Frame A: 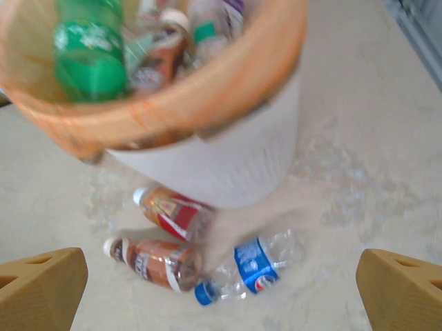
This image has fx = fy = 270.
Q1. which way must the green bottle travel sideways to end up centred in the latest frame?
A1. right

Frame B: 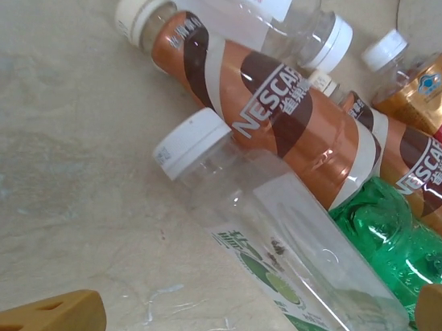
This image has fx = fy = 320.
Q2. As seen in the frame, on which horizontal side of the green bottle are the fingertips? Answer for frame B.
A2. left

